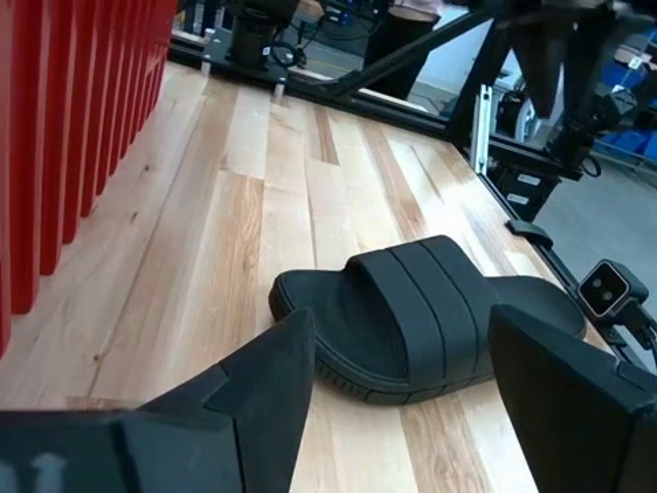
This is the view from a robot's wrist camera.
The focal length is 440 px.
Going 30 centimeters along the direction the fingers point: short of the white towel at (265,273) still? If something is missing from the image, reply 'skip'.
skip

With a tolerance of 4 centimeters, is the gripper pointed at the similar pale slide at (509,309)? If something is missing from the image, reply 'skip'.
skip

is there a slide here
Yes.

